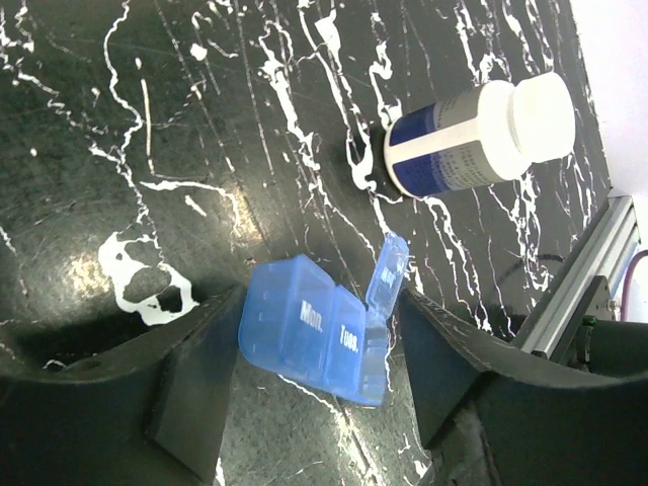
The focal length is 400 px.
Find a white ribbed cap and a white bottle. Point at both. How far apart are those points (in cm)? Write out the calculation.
White ribbed cap: at (543, 106), depth ≈ 17.4 cm
White bottle: at (480, 137), depth ≈ 18.4 cm
Gap in the image plane ≈ 2.7 cm
Depth gap = 18.4 - 17.4 = 1.0 cm
Straight-line distance = √(gap in the image plane² + depth gap²) = √(2.7² + 1.0²) = 2.9 cm
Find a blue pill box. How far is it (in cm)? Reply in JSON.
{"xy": [307, 331], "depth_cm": 14.0}
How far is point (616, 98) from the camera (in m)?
0.524
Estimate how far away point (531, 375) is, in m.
0.070
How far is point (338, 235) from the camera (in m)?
0.205
